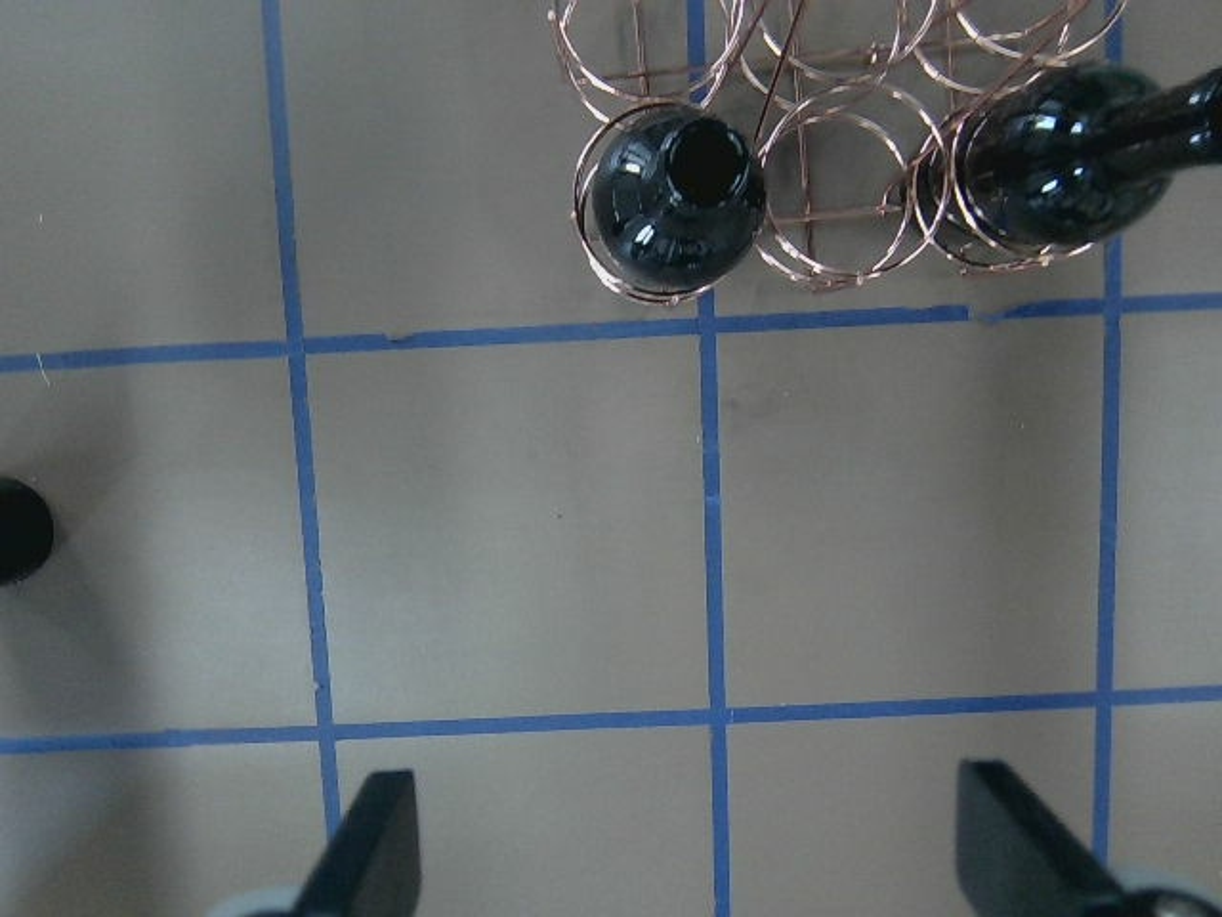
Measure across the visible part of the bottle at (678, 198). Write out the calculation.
True size ≈ 7.0 cm
Edge pixels: (638, 119), (718, 278)
Size in the image = √((718 − 638)² + (278 − 119)²) = 178 px
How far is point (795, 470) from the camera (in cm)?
52.9
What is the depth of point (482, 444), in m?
0.529
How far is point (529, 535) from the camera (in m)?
0.535
